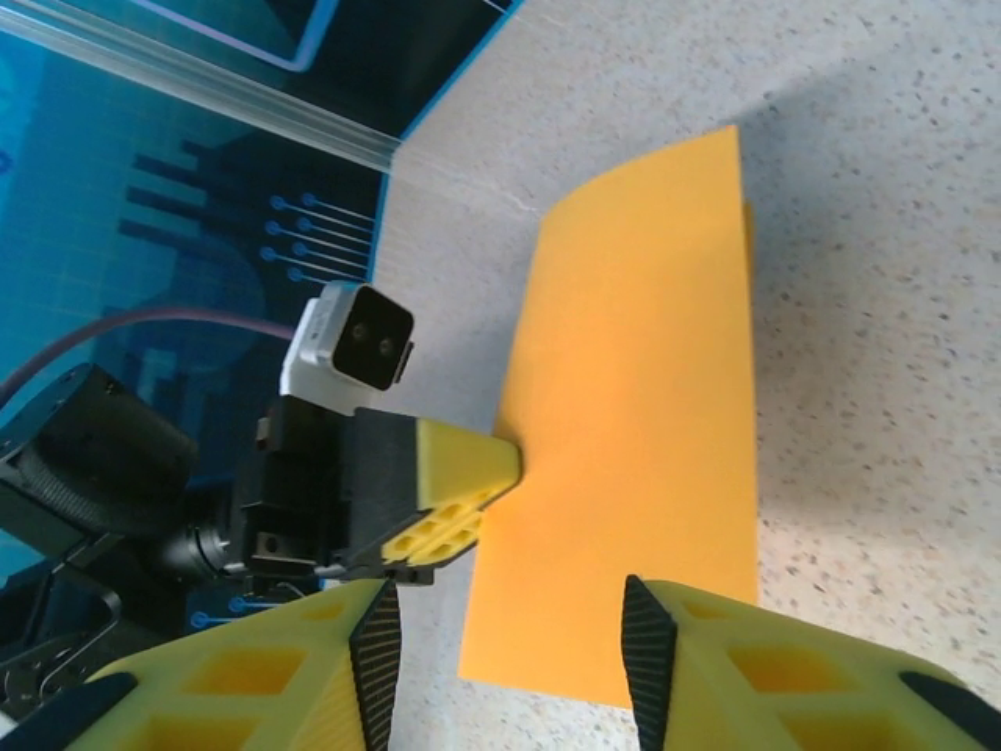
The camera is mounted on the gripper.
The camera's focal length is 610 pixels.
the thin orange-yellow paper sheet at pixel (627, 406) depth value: 20.9 centimetres
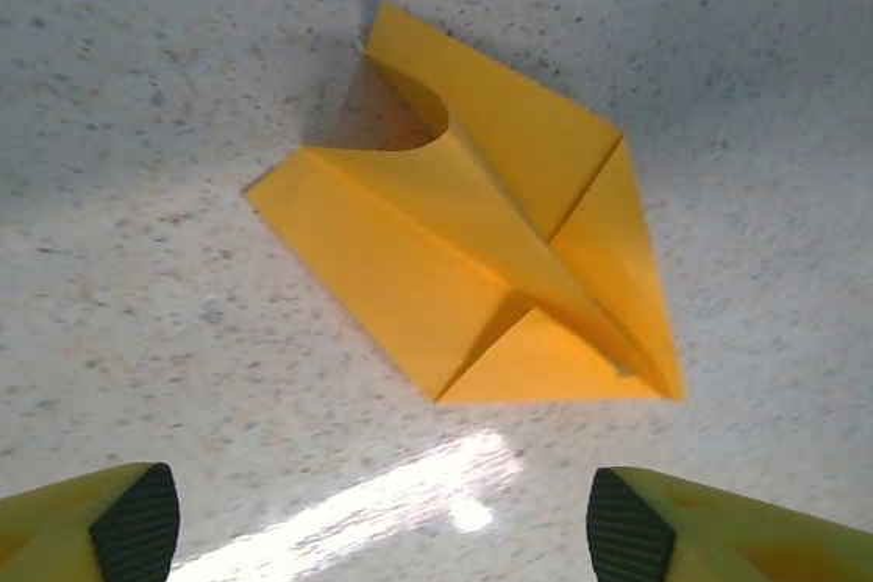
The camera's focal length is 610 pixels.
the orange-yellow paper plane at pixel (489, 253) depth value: 22.6 centimetres
